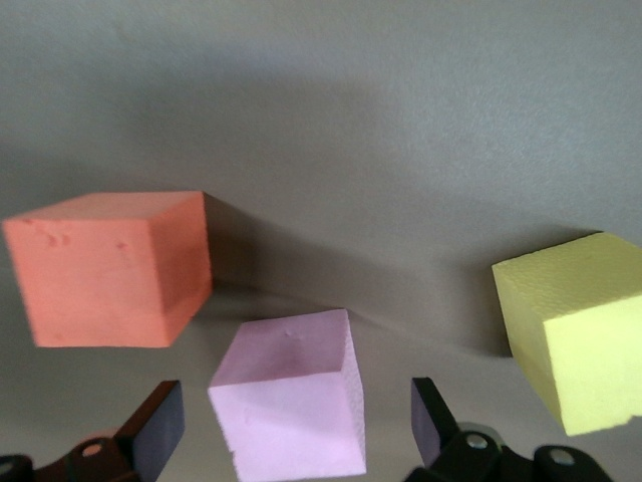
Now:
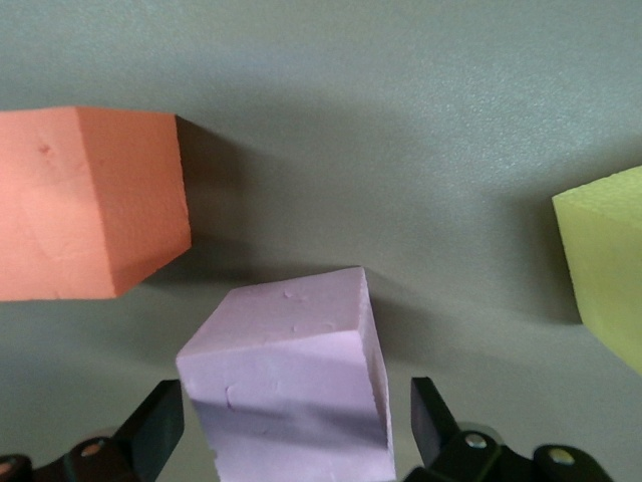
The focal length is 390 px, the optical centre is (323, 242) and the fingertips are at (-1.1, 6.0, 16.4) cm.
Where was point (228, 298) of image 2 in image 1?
[241, 332]
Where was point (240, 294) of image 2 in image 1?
[250, 329]
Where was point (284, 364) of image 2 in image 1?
[289, 392]
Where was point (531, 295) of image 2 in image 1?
[475, 335]
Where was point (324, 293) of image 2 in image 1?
[316, 334]
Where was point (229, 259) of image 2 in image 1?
[240, 296]
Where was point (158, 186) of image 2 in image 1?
[192, 252]
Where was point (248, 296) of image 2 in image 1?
[256, 332]
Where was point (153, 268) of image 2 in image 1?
[188, 317]
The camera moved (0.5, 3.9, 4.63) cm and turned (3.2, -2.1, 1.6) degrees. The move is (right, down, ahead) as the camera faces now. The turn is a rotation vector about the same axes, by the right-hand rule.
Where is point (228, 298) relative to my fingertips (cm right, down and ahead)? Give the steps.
In image 1: (241, 332)
Lens distortion: small
With the camera's turn undone = (241, 332) rotated by (-3.2, 2.1, -1.6) degrees = (258, 357)
Parallax in y = 357 - 298 = 59 px
Pixels from centre = 357 - 242 = 115 px
Depth = (focal length × move down - pixels from centre × move ahead) / parallax = (390 × 3.9 - 115 × 4.63) / 59 = (1521 - 532.45) / 59 = 988.55 / 59 = 16.8 cm
Right of the camera = (x - centre x) × depth / focal length = (228 - 323) × 16.8 / 390 = -4.1 cm
Down from the camera = (y - centre y) × depth / focal length = (298 - 242) × 16.8 / 390 = 2.4 cm
Offset = (right, down, depth) - fingertips = (-4.1, 2.4, 16.8) - (-1.1, 6.0, 16.4) = (-3.0, -3.6, 0.4) cm
Is that point where the fingertips would close? no
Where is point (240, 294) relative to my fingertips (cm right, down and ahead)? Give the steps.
In image 1: (250, 329)
Lens distortion: small
With the camera's turn undone = (250, 329) rotated by (-3.2, 2.1, -1.6) degrees = (267, 353)
Parallax in y = 353 - 294 = 59 px
Pixels from centre = 353 - 242 = 111 px
Depth = (focal length × move down - pixels from centre × move ahead) / parallax = (390 × 3.9 - 111 × 4.63) / 59 = (1521 - 513.93) / 59 = 1007.07 / 59 = 17.1 cm
Right of the camera = (x - centre x) × depth / focal length = (240 - 323) × 17.1 / 390 = -3.6 cm
Down from the camera = (y - centre y) × depth / focal length = (294 - 242) × 17.1 / 390 = 2.3 cm
Offset = (right, down, depth) - fingertips = (-3.6, 2.3, 17.1) - (-1.1, 6.0, 16.4) = (-2.5, -3.7, 0.7) cm
Is that point where the fingertips would close? no
